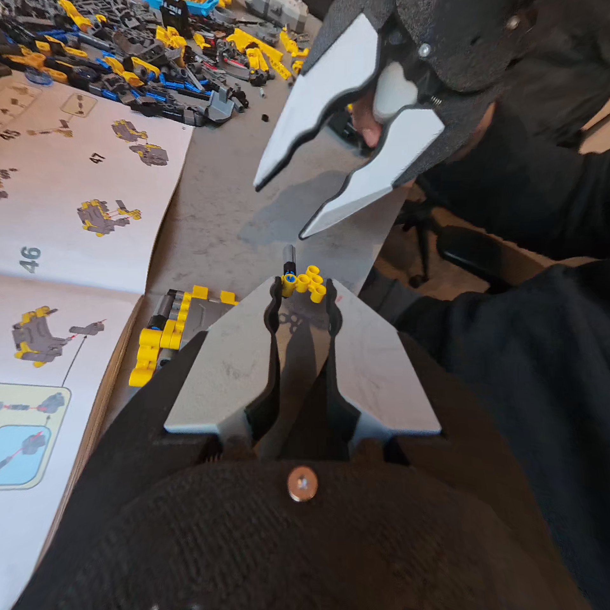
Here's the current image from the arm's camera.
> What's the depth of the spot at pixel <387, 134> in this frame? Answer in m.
0.146 meters.
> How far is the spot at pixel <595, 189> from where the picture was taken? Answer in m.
0.260 meters.
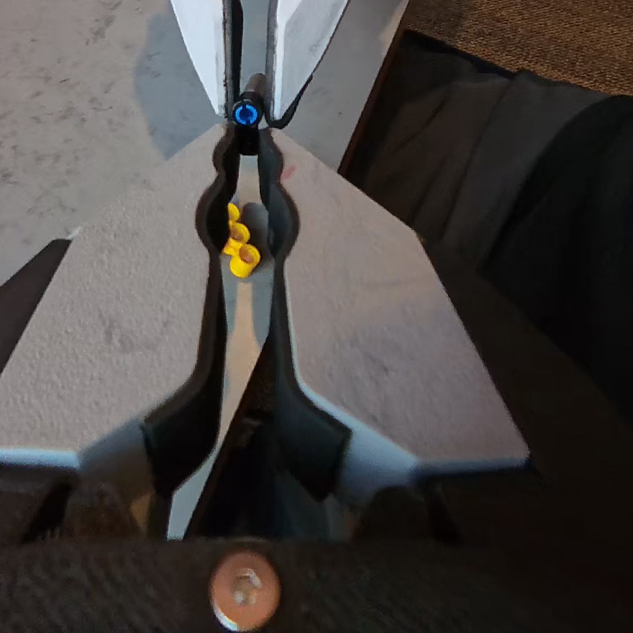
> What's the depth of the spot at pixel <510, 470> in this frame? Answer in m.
0.072 meters.
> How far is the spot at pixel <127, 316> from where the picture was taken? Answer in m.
0.081 meters.
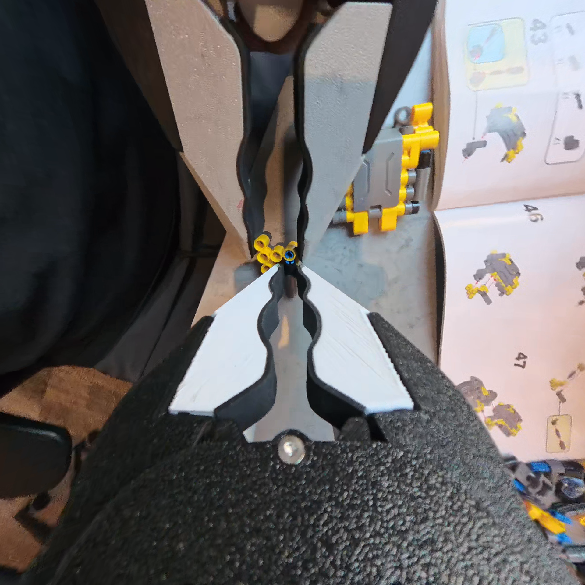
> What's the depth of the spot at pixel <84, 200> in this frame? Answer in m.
0.155 meters.
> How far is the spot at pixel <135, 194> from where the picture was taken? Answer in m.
0.186 meters.
